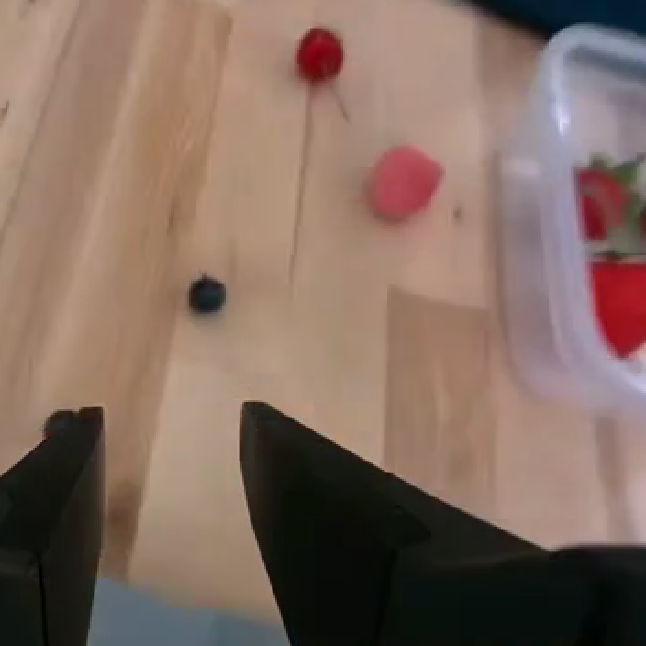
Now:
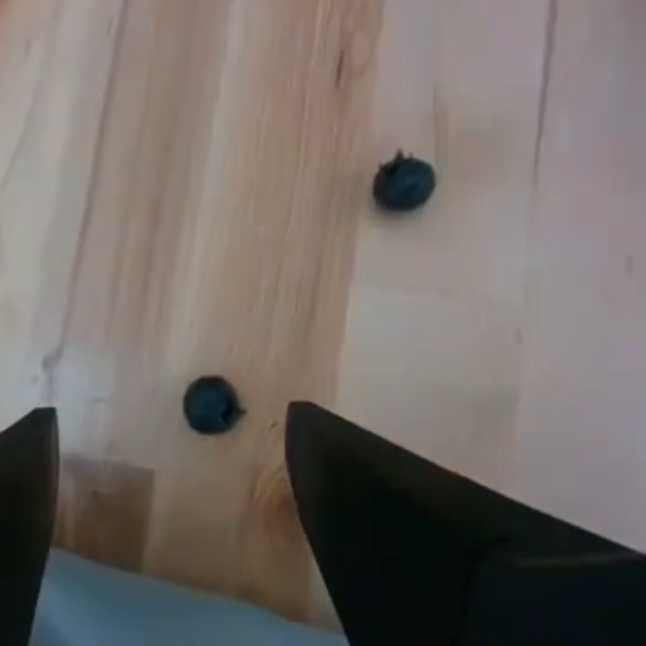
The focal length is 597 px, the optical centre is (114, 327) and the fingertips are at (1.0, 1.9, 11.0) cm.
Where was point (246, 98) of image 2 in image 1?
[109, 226]
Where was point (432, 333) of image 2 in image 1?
[221, 396]
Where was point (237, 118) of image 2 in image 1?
[101, 238]
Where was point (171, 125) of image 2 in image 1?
[54, 238]
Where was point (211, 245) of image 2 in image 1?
[75, 321]
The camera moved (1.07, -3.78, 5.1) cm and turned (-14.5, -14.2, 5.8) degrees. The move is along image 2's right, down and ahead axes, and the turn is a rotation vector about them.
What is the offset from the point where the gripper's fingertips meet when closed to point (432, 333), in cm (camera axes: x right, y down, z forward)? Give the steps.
In image 1: (221, 396)
Lens distortion: small
Without the rotation = (221, 396) rotated by (14.5, 14.2, -5.8) degrees = (385, 223)
Disparity in y = 223 − 333 = -110 px
Pixels from centre = 223 − 327 = -104 px
Depth = (focal length × move down − pixels from centre × move ahead) / disparity = (597 × (-3.78) − (-104) × 5.1) / (-110) = (-2256.66 − (-530.4)) / (-110) = -1726.26 / (-110) = 15.7 cm
Right of the camera = (x − centre x) × depth / focal length = (432 − 114) × 15.7 / 597 = 8.4 cm
Down from the camera = (y − centre y) × depth / focal length = (333 − 327) × 15.7 / 597 = 0.2 cm
Offset = (right, down, depth) − fingertips = (8.4, 0.2, 15.7) − (1.0, 1.9, 11.0) = (7.4, -1.7, 4.7) cm
Would closing now pinch that exact spot? no
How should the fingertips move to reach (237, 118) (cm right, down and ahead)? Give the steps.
In image 1: (101, 238)
Lens distortion: small
Without the rotation = (101, 238) rotated by (14.5, 14.2, -5.8) degrees = (238, 63)
Disparity in y = 63 − 118 = -55 px
Pixels from centre = 63 − 327 = -264 px
Depth = (focal length × move down − pixels from centre × move ahead) / disparity = (597 × (-3.78) − (-264) × 5.1) / (-55) = (-2256.66 − (-1346.4)) / (-55) = -910.26 / (-55) = 16.6 cm
Right of the camera = (x − centre x) × depth / focal length = (237 − 114) × 16.6 / 597 = 3.4 cm
Down from the camera = (y − centre y) × depth / focal length = (118 − 327) × 16.6 / 597 = -5.8 cm
Offset = (right, down, depth) − fingertips = (3.4, -5.8, 16.6) − (1.0, 1.9, 11.0) = (2.4, -7.7, 5.6) cm
Would closing now pinch that exact spot? no
